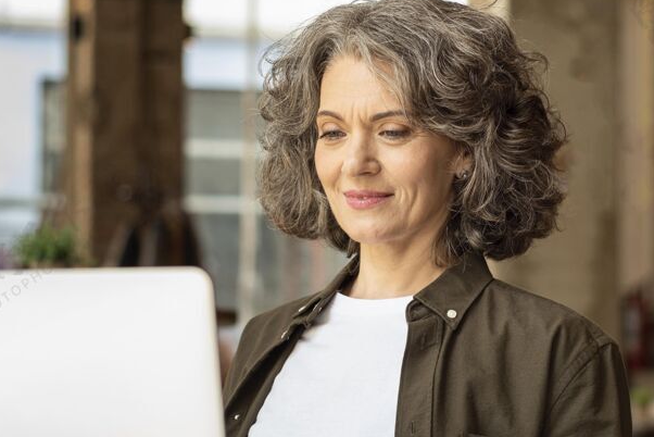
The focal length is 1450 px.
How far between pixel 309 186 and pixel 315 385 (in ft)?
1.19

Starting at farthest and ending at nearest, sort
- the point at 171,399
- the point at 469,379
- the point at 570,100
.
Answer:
the point at 570,100 > the point at 469,379 > the point at 171,399

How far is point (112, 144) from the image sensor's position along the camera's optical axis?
302 inches

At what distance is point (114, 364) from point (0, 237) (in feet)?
25.6

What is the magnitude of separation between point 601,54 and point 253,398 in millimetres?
6264

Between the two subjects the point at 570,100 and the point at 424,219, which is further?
the point at 570,100

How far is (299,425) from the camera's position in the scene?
61.8 inches

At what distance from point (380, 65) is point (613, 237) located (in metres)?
6.14

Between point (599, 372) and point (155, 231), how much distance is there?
5798 millimetres

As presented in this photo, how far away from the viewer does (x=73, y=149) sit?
25.6ft

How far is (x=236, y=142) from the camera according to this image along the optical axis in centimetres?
885

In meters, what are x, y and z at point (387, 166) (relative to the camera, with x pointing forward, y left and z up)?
(1.65, -0.07, 0.06)

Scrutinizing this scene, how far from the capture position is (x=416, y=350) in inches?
60.9

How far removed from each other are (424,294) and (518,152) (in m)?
0.23

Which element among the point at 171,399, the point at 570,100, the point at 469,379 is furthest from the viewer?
the point at 570,100

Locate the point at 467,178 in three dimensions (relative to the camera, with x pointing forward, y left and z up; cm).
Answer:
(170, -17, 5)

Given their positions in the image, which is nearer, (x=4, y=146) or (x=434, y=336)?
(x=434, y=336)

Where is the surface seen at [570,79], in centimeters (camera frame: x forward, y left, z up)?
(757, -128, 73)

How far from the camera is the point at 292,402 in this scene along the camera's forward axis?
159 cm

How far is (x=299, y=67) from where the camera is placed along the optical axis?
1.79 metres

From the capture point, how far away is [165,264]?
681 cm

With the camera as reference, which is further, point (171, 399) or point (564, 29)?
point (564, 29)

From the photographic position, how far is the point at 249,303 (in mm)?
8665
